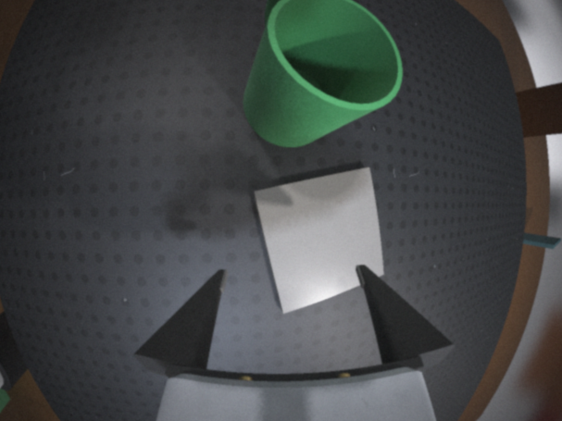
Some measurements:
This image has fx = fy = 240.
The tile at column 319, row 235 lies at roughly 183 mm from the camera.
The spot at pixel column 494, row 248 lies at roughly 280 mm from the camera.
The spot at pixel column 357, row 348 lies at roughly 212 mm from the camera.
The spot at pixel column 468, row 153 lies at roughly 242 mm from the camera.
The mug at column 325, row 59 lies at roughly 146 mm from the camera.
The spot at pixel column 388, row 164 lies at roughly 204 mm from the camera.
